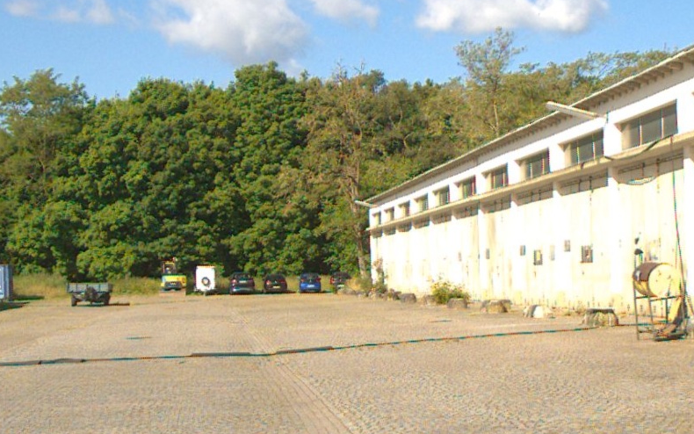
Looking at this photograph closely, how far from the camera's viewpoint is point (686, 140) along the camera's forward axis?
30.9 meters

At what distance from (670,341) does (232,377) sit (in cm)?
784

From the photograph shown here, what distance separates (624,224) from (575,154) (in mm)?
4975

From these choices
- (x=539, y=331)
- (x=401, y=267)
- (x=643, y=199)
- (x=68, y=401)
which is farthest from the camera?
(x=401, y=267)

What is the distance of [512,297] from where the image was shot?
5019cm

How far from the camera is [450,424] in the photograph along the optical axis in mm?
14088

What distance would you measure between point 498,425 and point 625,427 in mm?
1448

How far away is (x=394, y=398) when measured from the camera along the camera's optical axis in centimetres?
1751

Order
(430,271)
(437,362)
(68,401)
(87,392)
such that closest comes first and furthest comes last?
(68,401) < (87,392) < (437,362) < (430,271)

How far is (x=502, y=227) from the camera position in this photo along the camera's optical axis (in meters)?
51.7

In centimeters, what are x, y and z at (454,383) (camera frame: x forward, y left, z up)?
(1912, -146, -215)

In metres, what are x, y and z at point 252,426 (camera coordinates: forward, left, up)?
(14.65, 0.98, -2.07)

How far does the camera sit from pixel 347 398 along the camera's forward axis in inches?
703

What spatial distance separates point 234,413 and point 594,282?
2511cm

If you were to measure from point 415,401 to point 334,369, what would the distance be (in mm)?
6885

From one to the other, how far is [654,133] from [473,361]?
1305 centimetres

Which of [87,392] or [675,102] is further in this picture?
[675,102]

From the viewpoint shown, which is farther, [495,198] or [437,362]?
[495,198]

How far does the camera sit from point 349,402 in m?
17.2

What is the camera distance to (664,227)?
33584 mm

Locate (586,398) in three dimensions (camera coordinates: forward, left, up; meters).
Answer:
(15.81, -2.69, -1.94)

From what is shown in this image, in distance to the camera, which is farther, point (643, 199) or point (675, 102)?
point (643, 199)

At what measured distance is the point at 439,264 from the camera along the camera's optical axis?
2585 inches
